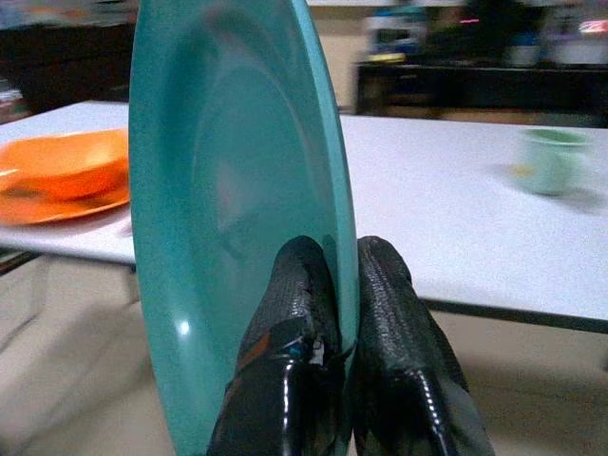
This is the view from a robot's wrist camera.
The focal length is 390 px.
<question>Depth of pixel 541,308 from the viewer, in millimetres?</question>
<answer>356</answer>
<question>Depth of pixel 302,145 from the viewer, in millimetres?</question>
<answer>105</answer>
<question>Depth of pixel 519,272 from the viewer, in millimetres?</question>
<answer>403</answer>
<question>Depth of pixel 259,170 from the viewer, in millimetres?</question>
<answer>130</answer>
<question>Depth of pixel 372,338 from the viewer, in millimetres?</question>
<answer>63</answer>
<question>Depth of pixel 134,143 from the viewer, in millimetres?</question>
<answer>197</answer>
